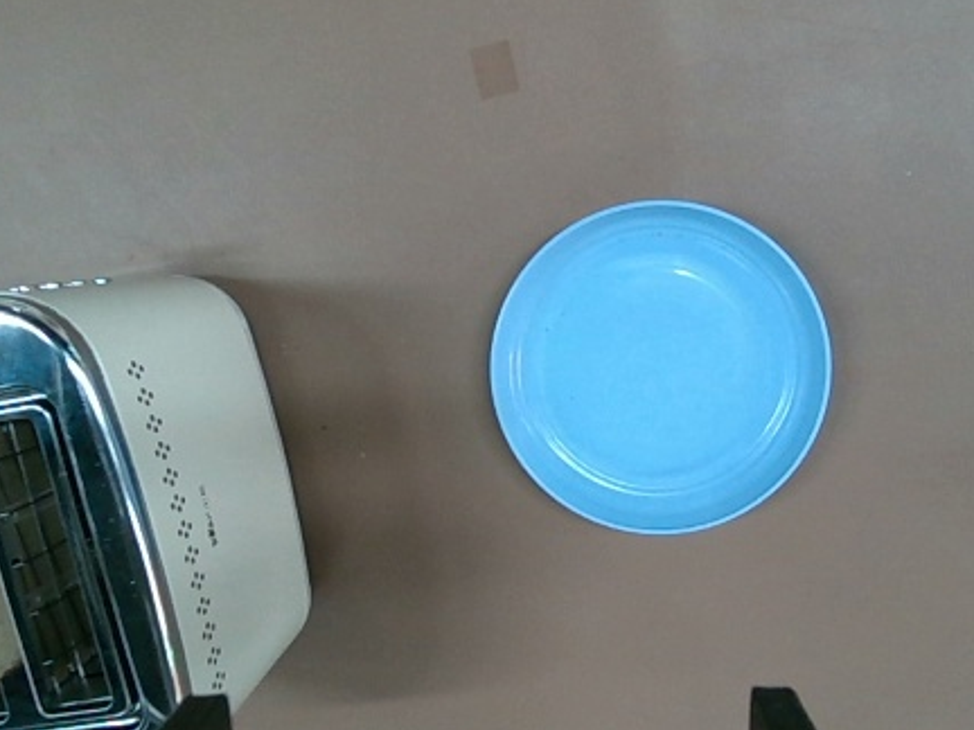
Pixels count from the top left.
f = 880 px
For my lab report, what is the width of the blue plate at (x=663, y=345)? Answer: 0.198m
In terms of distance to the camera, which is greater: the blue plate at (x=663, y=345) or the toaster at (x=98, y=413)? Answer: the blue plate
Can you measure the toaster at (x=98, y=413) to the blue plate at (x=663, y=345)? Answer: 0.304m
